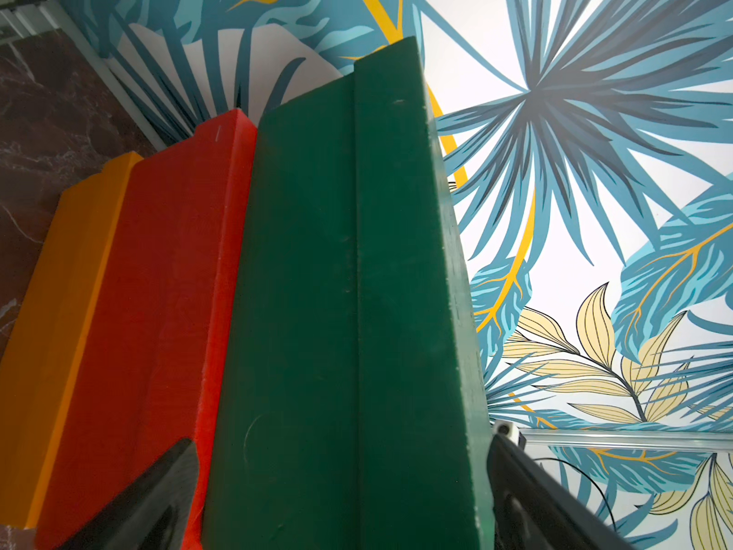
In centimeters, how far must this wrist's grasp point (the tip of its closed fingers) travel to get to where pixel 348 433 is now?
2.6

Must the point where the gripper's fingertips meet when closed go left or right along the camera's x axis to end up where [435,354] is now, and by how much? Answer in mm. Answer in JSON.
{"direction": "right", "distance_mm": 33}

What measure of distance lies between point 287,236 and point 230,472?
4.29 inches

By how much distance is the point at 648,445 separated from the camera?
33.90 inches

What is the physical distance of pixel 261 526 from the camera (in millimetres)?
122

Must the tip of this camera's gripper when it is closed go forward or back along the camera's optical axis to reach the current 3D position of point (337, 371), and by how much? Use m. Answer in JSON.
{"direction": "forward", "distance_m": 0.035}

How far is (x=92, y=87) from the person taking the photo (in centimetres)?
32.8

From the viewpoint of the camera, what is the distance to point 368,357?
12.4 cm

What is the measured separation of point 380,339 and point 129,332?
0.534 feet

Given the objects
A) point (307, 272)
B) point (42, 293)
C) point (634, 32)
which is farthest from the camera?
point (634, 32)

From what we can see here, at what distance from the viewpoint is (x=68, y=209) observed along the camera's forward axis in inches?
10.54

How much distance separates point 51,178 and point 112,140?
0.282ft

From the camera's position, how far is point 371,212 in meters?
0.147

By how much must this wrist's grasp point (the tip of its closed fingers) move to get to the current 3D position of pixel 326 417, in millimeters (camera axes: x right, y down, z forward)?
(-9, 5, 30)

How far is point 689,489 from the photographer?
2.578ft

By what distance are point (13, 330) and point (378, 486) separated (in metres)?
0.332

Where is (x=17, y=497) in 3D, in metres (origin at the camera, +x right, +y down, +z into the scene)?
(-0.208, 0.124, 0.167)

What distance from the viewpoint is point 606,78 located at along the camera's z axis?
1.139ft

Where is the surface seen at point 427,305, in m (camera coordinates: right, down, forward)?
(0.023, 0.011, 0.122)

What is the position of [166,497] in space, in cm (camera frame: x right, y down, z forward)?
(-5.1, 5.3, 7.5)

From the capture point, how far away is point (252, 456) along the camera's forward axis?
13.3 cm

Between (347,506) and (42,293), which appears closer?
(347,506)

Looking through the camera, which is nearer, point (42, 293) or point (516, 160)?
point (42, 293)

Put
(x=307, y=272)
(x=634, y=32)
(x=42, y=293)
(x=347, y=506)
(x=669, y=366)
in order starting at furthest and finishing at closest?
1. (x=669, y=366)
2. (x=634, y=32)
3. (x=42, y=293)
4. (x=307, y=272)
5. (x=347, y=506)

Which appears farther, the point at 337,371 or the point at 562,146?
the point at 562,146

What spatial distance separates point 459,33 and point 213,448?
0.398 m

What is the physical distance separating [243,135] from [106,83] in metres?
0.314
